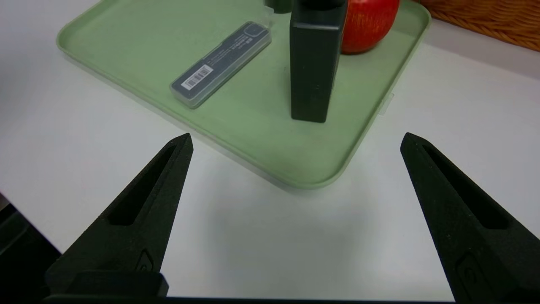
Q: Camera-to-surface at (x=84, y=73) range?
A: around 0.315 meters
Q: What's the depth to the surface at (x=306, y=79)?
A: around 0.209 meters
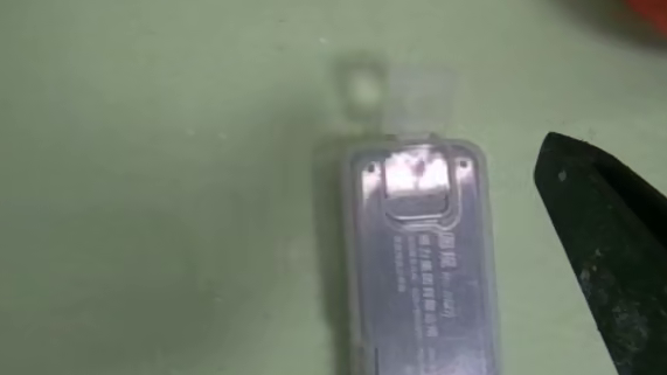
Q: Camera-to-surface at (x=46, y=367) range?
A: around 0.189 meters
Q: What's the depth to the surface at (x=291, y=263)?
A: around 0.202 meters
